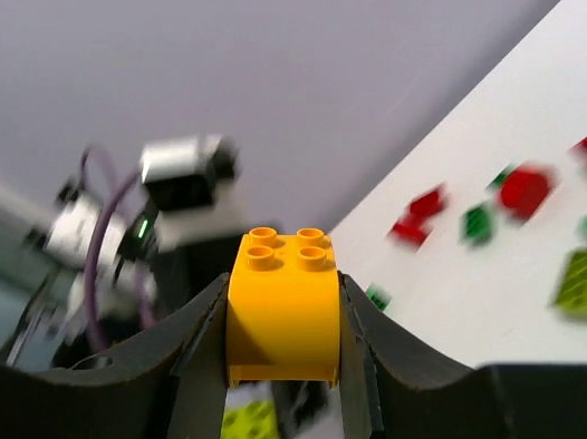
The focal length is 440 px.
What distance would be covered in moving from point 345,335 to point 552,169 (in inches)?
20.49

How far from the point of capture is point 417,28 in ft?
2.510

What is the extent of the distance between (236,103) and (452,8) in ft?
1.351

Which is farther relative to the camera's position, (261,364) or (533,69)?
(533,69)

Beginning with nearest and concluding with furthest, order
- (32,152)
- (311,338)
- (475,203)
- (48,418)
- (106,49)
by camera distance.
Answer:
1. (48,418)
2. (311,338)
3. (475,203)
4. (106,49)
5. (32,152)

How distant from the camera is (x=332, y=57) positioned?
2.557 feet

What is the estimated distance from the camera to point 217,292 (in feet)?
0.408

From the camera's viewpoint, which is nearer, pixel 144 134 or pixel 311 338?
pixel 311 338

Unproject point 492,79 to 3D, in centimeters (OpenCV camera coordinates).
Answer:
(34.4, -24.2, 74.9)

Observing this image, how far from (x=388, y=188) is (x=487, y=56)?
300 mm

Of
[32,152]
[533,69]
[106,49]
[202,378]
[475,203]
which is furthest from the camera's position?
[32,152]

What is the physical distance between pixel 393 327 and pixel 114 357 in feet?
0.190

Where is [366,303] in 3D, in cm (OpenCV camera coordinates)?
(1.9, 2.2, 11.4)

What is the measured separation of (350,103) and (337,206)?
0.215 metres

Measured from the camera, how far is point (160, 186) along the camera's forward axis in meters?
0.265

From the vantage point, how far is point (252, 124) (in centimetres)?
82.7

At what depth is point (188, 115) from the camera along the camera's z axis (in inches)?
31.94

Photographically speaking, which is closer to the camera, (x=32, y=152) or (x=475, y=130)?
(x=475, y=130)

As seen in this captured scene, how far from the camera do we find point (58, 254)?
490 millimetres

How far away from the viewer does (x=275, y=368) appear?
4.71 inches

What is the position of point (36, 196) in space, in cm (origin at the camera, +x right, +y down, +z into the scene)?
(-50.1, -4.4, 86.1)

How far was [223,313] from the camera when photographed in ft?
0.386

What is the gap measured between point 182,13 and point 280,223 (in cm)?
42.8
